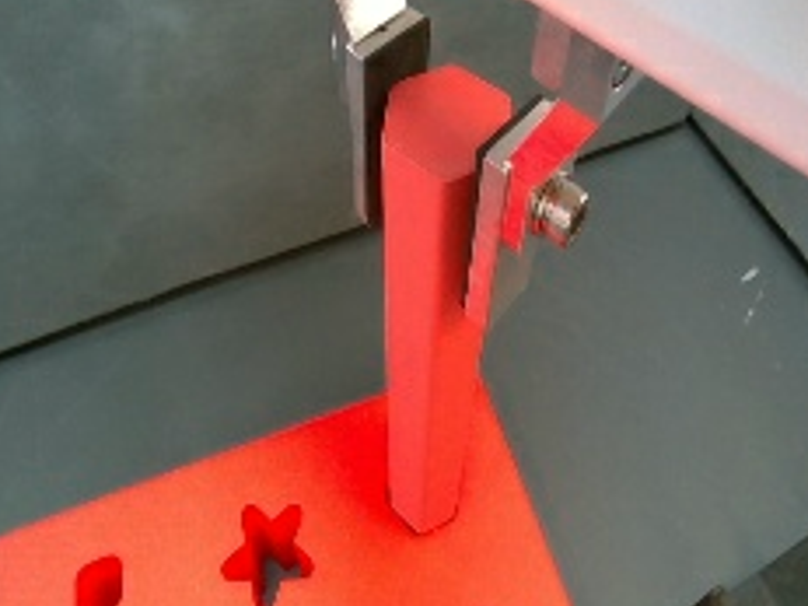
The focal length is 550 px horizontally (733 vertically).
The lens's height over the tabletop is 10.9 inches.
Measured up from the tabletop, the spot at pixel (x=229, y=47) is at 3.3 inches.
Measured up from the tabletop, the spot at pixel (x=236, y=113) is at 2.4 inches.
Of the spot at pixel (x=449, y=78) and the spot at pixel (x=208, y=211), the spot at pixel (x=208, y=211) is lower.
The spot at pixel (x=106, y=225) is 1.4 inches above the tabletop.
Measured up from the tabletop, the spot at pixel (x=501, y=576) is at 1.9 inches.
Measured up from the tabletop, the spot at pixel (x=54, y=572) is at 2.0 inches.
